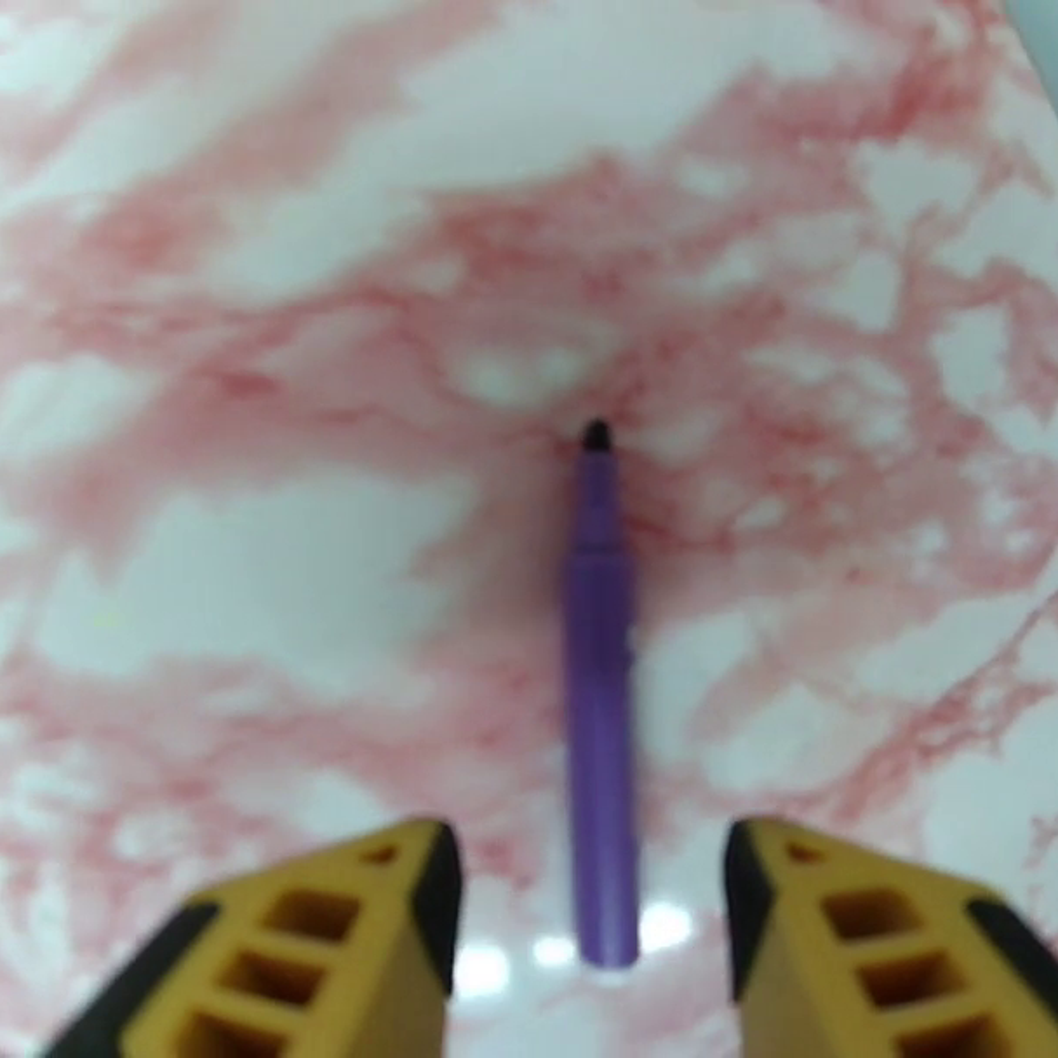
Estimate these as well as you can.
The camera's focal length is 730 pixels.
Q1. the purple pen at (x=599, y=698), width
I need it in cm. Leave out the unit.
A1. 1.3

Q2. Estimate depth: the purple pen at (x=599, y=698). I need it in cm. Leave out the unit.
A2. 13.6

